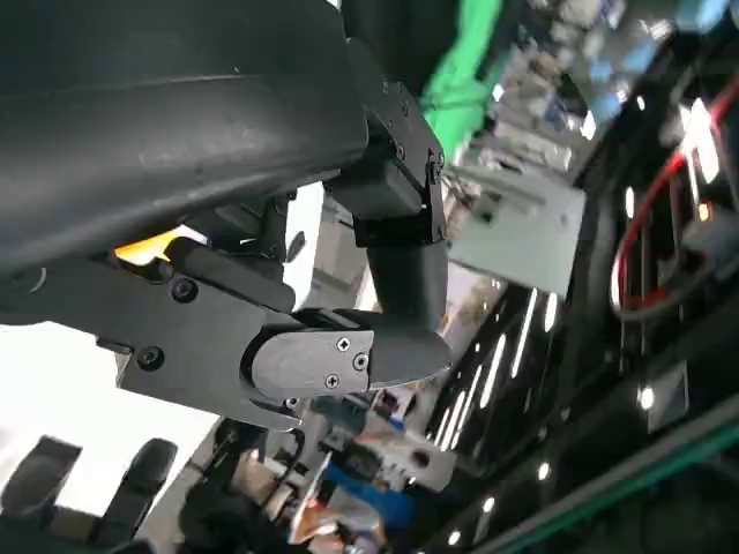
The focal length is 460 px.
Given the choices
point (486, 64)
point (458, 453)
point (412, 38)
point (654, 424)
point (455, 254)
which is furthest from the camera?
point (458, 453)

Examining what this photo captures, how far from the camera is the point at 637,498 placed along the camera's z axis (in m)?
2.60

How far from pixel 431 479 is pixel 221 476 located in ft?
11.09

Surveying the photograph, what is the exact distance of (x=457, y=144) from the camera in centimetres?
125.2

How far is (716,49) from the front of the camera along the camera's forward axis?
4.25m

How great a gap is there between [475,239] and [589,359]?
9.572ft

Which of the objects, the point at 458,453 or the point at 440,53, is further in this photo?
the point at 458,453

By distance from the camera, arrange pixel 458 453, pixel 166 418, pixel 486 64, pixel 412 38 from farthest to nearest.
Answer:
pixel 458 453 > pixel 486 64 > pixel 412 38 > pixel 166 418

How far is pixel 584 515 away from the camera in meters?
2.89

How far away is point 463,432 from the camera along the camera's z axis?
473.3 centimetres

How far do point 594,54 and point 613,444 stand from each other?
9.312 ft

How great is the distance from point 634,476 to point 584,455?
0.60 meters

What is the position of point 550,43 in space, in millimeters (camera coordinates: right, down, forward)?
(406, -551, 1049)

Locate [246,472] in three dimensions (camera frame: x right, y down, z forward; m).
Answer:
(-0.481, 0.727, 1.688)

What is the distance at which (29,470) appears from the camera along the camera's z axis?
9.95 inches

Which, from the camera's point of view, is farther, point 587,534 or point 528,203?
point 587,534

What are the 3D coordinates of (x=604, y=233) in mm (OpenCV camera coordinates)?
(2252, -446, 4459)

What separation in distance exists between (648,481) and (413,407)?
111.48 inches

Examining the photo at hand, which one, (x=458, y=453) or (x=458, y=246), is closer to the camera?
(x=458, y=246)

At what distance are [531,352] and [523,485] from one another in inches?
57.03

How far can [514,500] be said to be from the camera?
3.65 metres

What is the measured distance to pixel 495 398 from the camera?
4.79 meters

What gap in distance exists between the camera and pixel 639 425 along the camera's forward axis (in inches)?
113.52
